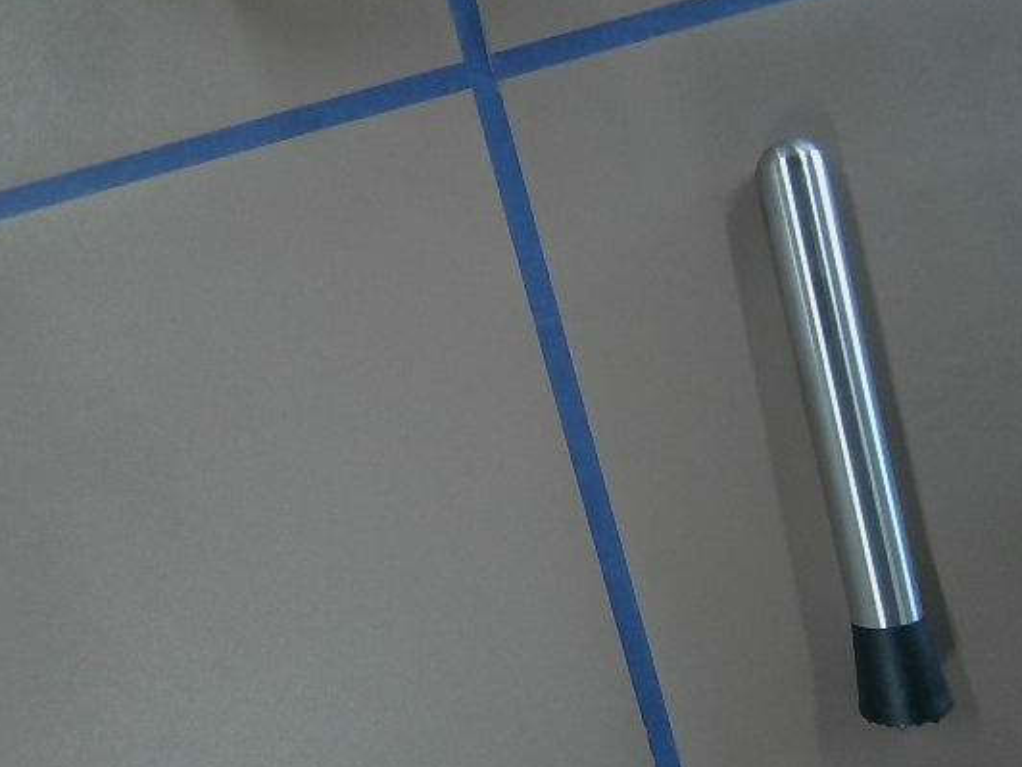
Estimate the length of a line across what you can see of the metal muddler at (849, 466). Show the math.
Real size ≈ 21.0 cm
Edges: (775, 146), (909, 722)
Size in the image = √((909 − 775)² + (722 − 146)²) = 591 px
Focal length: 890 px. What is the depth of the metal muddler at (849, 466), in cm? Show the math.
Depth = focal length × real size / size in the image = 890 × 21.0 / 591 = 31.6 cm
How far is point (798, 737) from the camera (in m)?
0.340
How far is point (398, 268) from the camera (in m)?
0.329
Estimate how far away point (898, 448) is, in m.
0.333
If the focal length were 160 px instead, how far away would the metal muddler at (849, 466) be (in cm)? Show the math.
Depth = focal length × real size / size in the image = 160 × 21.0 / 591 = 5.7 cm
